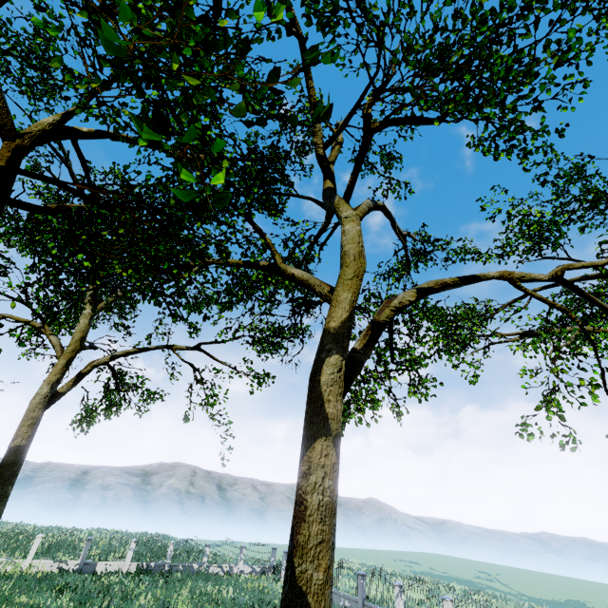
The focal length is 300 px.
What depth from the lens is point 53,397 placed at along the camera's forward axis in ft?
59.5

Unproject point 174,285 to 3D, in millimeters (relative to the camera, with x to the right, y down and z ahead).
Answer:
(-3972, -567, 9312)

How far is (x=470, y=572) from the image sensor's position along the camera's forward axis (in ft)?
160

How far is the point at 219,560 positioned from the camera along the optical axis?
2980 cm

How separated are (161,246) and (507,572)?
78.2 m

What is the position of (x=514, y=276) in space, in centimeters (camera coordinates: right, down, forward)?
(622, -80, 898)

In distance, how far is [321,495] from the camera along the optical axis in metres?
5.10

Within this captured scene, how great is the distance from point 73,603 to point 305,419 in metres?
20.5

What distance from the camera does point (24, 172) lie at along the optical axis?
6582 mm

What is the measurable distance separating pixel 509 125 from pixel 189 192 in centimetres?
1254

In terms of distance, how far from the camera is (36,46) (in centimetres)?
1970

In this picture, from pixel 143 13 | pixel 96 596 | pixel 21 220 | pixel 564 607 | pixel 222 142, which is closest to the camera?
pixel 222 142

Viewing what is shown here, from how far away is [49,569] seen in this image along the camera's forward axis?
20719 mm

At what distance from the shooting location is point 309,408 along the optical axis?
5.94 m

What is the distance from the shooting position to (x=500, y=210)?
2100cm

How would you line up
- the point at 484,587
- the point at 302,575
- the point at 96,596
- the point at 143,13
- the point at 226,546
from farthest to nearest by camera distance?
1. the point at 226,546
2. the point at 484,587
3. the point at 96,596
4. the point at 143,13
5. the point at 302,575

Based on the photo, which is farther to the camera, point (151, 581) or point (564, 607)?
point (564, 607)

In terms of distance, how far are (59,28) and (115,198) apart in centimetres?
1320

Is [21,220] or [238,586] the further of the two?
[238,586]

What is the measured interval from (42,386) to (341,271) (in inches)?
790

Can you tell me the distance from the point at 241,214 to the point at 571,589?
218ft

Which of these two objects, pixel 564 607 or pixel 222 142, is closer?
pixel 222 142

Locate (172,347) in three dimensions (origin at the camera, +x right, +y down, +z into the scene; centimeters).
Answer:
(-1000, 329, 2311)
